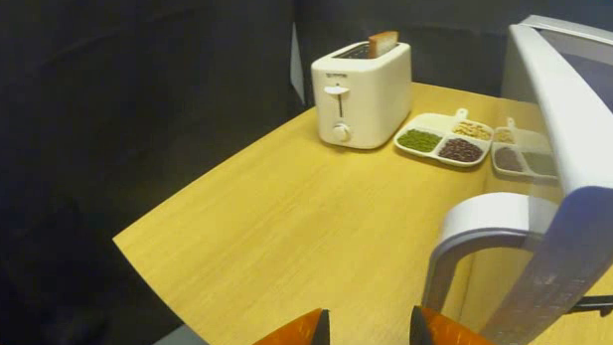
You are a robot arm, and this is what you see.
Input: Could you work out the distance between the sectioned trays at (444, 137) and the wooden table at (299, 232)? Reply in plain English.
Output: I'd say 0.32 metres.
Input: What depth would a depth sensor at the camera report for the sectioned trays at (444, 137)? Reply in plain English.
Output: I'd say 0.53 metres.
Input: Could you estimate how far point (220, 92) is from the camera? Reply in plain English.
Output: It's about 0.89 metres away.
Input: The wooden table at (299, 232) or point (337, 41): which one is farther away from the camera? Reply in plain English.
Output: I'd go with point (337, 41).
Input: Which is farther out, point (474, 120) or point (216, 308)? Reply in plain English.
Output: Point (474, 120), it's more distant.
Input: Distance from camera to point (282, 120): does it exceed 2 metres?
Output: no
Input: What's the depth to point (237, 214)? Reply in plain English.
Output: The depth is 0.47 metres.
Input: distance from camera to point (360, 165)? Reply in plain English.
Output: The depth is 0.51 metres.
